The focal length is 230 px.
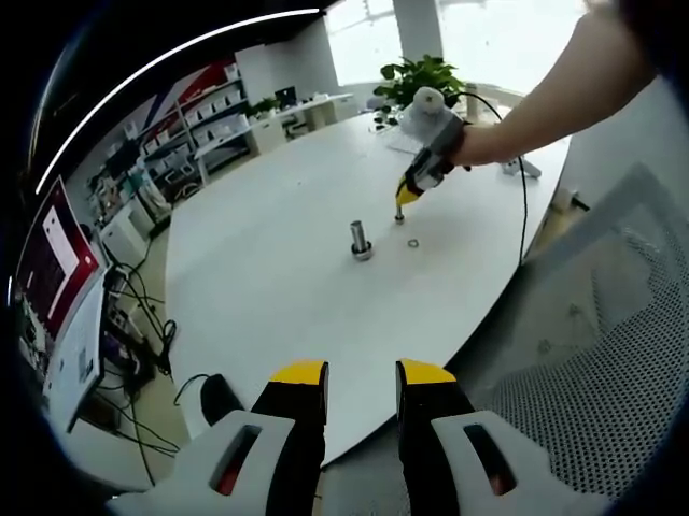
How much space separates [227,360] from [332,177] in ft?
1.75

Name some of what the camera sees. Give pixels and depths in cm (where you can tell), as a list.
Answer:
- threaded stud (359, 239): 35.6 cm
- mesh chair (603, 355)
- plant (418, 75): 72.0 cm
- white table (280, 269): 40.4 cm

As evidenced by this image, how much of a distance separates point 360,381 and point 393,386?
41 millimetres

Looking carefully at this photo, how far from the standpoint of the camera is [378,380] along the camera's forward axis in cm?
24.6

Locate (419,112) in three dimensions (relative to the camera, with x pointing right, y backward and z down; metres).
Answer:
(0.075, -0.227, -0.181)

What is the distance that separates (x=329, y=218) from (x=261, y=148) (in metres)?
2.84

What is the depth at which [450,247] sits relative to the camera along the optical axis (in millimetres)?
365

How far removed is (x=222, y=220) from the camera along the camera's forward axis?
0.60 meters

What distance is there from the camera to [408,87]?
0.77 m

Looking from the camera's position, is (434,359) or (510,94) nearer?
(434,359)

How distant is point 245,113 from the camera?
2678mm

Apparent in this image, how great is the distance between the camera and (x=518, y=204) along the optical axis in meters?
0.42

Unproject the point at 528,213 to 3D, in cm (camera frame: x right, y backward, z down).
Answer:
(37.5, -39.1, -10.6)

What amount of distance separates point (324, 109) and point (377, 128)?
9.534ft

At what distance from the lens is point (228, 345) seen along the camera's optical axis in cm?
30.9

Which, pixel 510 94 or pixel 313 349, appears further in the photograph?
pixel 510 94

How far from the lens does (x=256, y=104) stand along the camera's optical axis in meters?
2.64

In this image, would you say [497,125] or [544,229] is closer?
[497,125]
